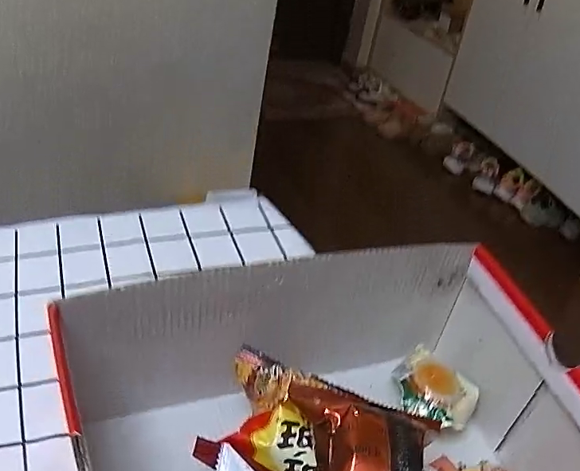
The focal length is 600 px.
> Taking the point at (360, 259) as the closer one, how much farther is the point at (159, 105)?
846 mm behind.
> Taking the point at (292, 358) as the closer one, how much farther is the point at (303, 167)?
1828 mm behind.
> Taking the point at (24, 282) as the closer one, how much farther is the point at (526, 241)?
1612 mm behind.
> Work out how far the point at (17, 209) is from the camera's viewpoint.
Maybe 1190 mm.
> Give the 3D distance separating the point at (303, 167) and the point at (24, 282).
It comes to 1814 mm.
